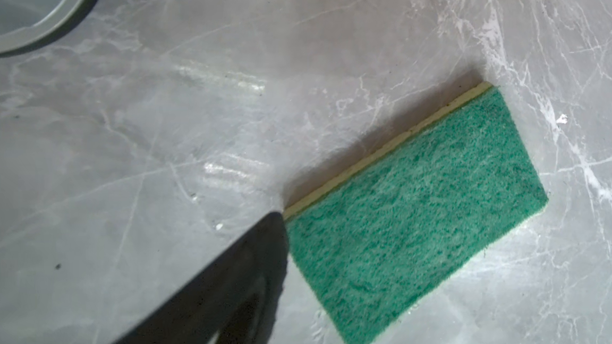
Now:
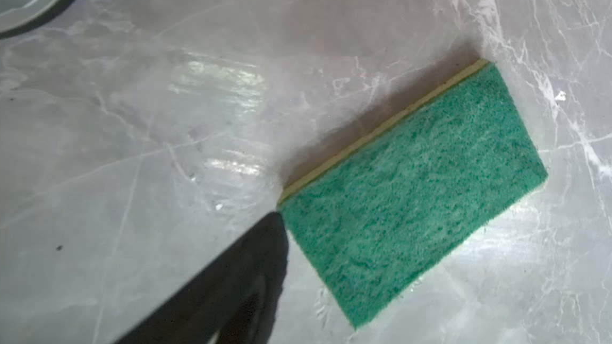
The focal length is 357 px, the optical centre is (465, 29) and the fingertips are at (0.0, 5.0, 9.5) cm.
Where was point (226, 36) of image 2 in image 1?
[231, 56]
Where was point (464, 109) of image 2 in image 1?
[466, 132]
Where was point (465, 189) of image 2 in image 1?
[465, 213]
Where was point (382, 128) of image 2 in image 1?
[384, 150]
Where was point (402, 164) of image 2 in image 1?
[403, 187]
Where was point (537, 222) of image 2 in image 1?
[536, 245]
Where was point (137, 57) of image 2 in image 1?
[143, 76]
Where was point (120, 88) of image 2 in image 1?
[125, 107]
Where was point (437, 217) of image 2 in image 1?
[437, 241]
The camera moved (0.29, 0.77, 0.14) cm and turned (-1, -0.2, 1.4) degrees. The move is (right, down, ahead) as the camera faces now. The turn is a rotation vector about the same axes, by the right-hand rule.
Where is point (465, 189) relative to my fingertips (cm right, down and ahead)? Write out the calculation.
Same point in image 1: (465, 213)
Lens distortion: small, but non-square pixels can throw off triangulation
Depth ≈ 17.7 cm
Right of the camera ≈ 0.0 cm
Down from the camera ≈ 7.5 cm
Offset = (right, down, depth) - fingertips = (0.0, 7.5, 17.7) - (0.0, 5.0, 9.5) = (0.0, 2.5, 8.2) cm
Between the fingers? no
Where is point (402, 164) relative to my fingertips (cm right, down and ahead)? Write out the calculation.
Same point in image 1: (403, 187)
Lens distortion: small, but non-square pixels can throw off triangulation
Depth ≈ 16.6 cm
Right of the camera ≈ -2.9 cm
Down from the camera ≈ 5.9 cm
Offset = (right, down, depth) - fingertips = (-2.9, 5.9, 16.6) - (0.0, 5.0, 9.5) = (-2.9, 0.9, 7.1) cm
Between the fingers? no
